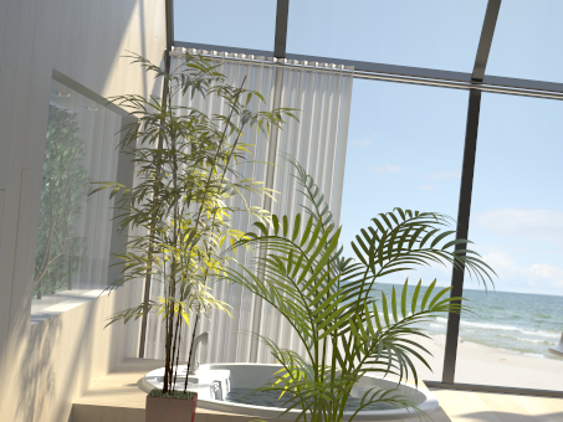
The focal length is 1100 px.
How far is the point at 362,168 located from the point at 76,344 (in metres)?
12.7

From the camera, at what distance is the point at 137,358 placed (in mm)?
6866

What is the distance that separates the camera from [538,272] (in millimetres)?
17423

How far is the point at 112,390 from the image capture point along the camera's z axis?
5.66 meters

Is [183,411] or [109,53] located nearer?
[183,411]

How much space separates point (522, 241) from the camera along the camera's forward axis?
1746 cm

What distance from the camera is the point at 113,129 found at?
19.5 feet

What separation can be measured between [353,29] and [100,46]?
12.9 meters

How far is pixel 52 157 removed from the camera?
4600 millimetres

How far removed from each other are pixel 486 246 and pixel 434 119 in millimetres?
2217

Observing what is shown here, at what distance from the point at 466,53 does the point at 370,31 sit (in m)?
1.58

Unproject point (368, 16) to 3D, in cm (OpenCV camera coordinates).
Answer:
(140, -311, 1766)

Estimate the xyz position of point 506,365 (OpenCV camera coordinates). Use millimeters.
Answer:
(3634, 2507, 17482)

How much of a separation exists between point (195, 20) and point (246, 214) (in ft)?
33.9

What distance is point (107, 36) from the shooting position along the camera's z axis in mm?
5281

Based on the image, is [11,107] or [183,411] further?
[183,411]

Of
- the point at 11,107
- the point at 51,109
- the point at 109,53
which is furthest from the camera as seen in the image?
the point at 109,53

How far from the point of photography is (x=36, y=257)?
4.47 metres

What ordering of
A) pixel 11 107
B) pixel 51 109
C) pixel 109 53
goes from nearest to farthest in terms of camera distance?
1. pixel 11 107
2. pixel 51 109
3. pixel 109 53

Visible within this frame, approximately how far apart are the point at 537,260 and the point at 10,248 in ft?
47.5

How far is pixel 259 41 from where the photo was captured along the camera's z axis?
57.2ft

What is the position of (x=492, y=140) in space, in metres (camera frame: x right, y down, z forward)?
(3.41, -1.14, 17.56)
